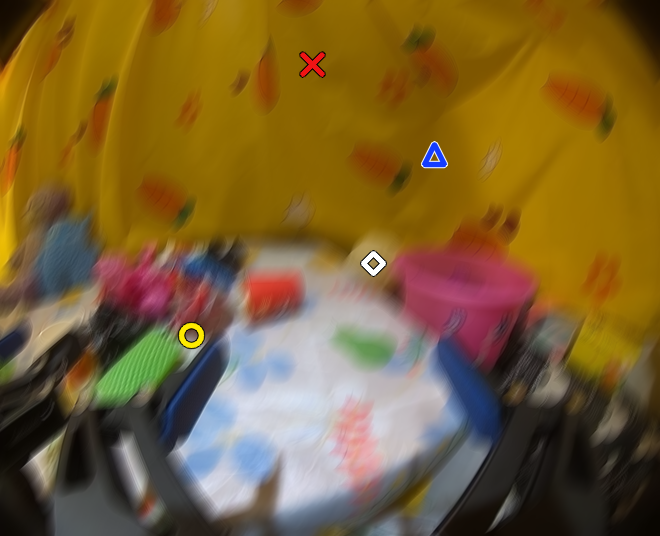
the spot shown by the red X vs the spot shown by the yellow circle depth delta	0.19 m
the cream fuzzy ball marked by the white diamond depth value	0.56 m
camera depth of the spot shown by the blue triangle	0.61 m
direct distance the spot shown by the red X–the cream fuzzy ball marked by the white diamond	0.54 m
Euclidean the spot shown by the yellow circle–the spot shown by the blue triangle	0.70 m
